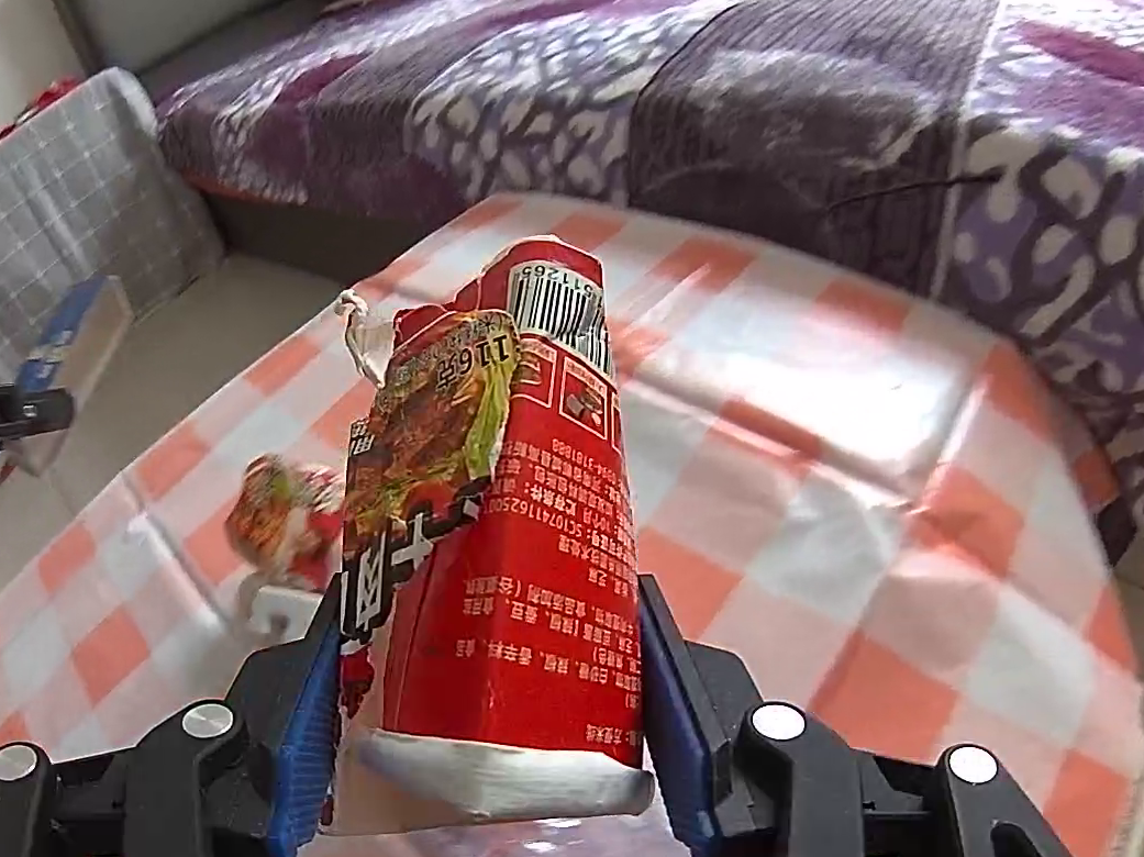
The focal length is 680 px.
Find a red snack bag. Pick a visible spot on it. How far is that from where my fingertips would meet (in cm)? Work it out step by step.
Where the fingertips would meet: pixel (504, 614), depth ~ 12.9 cm
Red snack bag: pixel (488, 594), depth ~ 8.9 cm
Forward = object depth - fingertip depth = 8.9 - 12.9 = -4.0 cm
Right of the fingertips ~ -0.2 cm
Down from the fingertips ~ -1.4 cm
Straight-line distance = sqrt(forward**2 + right**2 + down**2) = sqrt((-4.0)**2 + (-0.2)**2 + (-1.4)**2) = 4.2 cm
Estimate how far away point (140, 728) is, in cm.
29.9
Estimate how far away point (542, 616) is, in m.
0.090
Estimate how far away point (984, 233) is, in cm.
33.4
